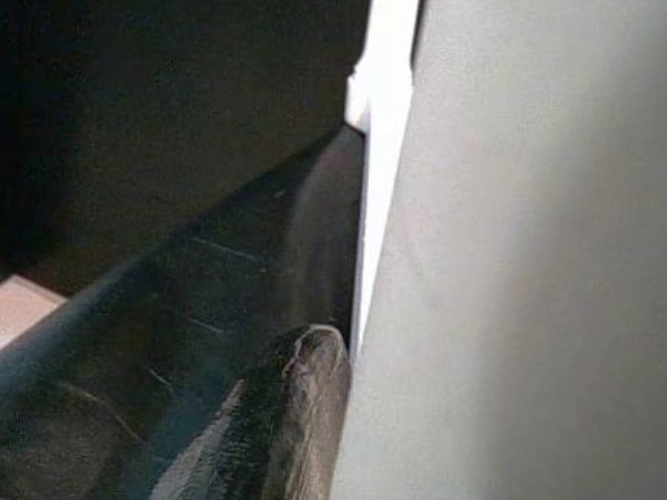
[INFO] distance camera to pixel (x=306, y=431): 75 mm
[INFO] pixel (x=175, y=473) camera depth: 68 mm
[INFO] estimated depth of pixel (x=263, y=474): 67 mm
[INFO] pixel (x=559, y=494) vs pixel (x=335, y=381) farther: pixel (x=335, y=381)
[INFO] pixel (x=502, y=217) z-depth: 54 mm
